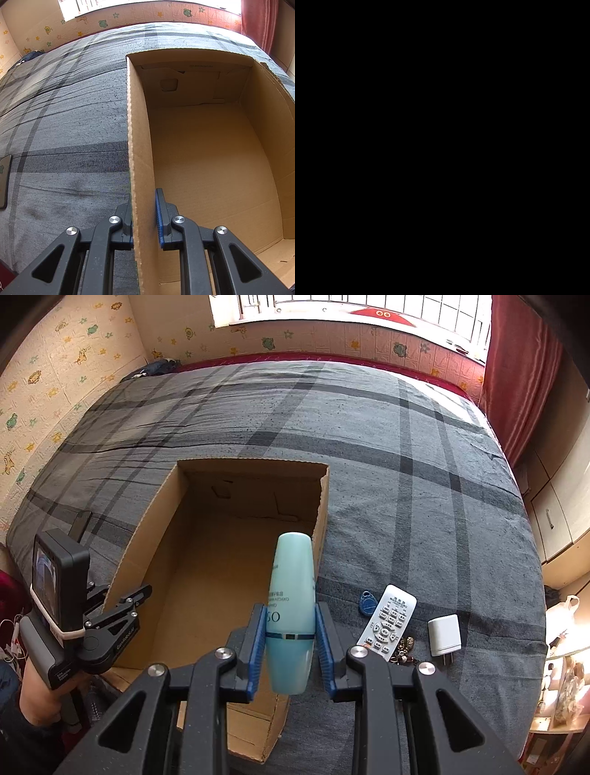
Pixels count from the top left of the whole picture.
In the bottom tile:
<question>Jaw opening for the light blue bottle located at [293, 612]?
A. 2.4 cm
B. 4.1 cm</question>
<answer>A</answer>
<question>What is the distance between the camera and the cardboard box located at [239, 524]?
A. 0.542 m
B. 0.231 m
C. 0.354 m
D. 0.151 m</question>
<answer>C</answer>
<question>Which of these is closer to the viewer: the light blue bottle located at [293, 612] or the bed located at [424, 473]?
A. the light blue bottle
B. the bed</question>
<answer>A</answer>
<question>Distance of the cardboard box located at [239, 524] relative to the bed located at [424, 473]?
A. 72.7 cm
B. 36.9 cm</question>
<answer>B</answer>
